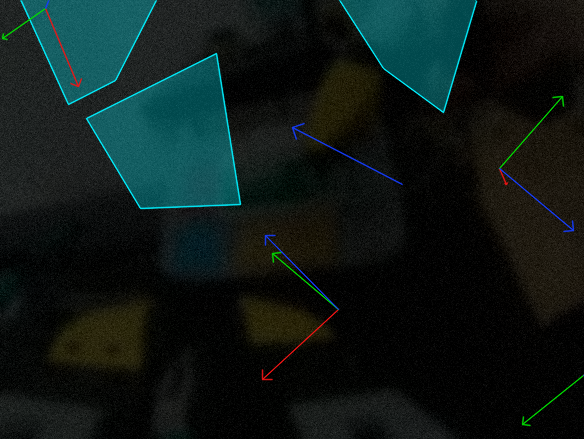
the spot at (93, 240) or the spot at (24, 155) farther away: the spot at (24, 155)
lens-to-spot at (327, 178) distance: 0.180 metres
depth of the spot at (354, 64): 0.170 metres
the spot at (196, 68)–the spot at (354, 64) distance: 1.370 metres
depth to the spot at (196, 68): 1.376 metres
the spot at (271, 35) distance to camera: 1.388 metres
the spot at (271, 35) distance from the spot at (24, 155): 1.087 metres
